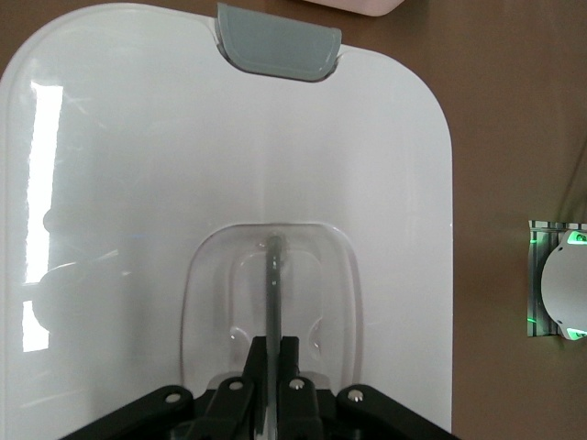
**depth from camera for pixel (x=214, y=95)
I need it in centimetres. Just the number.**
18.2

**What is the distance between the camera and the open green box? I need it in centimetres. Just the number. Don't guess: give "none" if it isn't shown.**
none

**i need the depth for the grey clip
I need it in centimetres. Just the number. Don't guess: give "none" if it isn't shown.**
18.8

**Quick sanity check: pixel (x=150, y=174) more than 30 cm out from the camera? (Y/N)**
N

